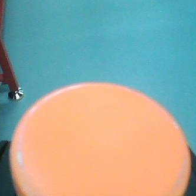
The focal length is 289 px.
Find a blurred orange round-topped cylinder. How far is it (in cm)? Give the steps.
Position in the image: (100, 147)
Endpoints: (10, 156), (190, 156)
Span in pixels = 190 - 10 = 180 px
Actual span: about 5.2 cm
Distance from the camera = focal length * actual span / span in pixels = 289 * 5.2 / 180 = 8.3 cm
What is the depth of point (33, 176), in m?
0.076
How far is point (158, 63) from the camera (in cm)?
153.2
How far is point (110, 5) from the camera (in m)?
1.968
